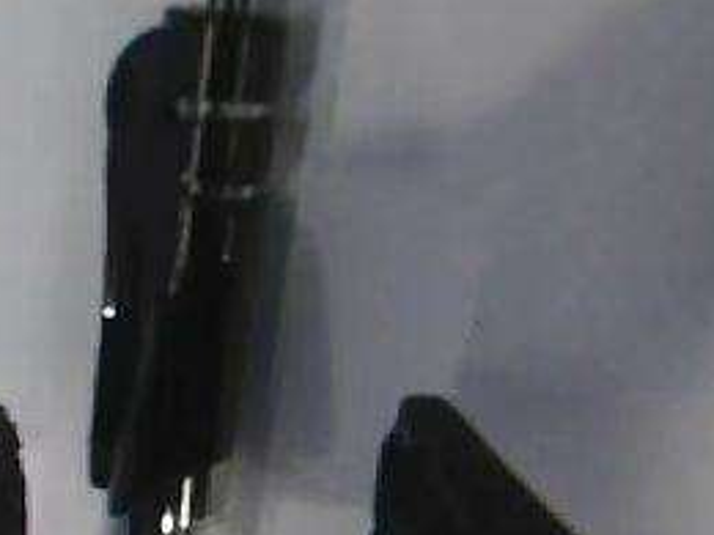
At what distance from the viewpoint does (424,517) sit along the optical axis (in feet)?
0.33

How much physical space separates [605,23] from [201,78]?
37 millimetres

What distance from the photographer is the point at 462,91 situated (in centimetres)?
12.7

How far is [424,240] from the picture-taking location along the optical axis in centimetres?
13.1

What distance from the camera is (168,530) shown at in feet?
0.43

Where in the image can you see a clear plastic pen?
(174, 462)

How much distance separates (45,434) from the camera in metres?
0.14

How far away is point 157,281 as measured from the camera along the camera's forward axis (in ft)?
0.41

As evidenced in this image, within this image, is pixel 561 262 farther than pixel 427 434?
Yes

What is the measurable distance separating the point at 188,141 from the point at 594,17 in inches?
1.53

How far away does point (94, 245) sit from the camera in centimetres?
13.3

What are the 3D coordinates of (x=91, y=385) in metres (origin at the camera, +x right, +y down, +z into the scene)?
(-0.027, 0.012, 0.137)

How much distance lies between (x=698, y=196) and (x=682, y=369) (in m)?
0.02

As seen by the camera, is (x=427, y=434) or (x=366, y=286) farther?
(x=366, y=286)

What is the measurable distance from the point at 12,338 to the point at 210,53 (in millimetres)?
39

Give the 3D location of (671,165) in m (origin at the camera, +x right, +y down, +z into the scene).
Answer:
(0.029, -0.010, 0.128)

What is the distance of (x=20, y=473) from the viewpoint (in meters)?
0.11
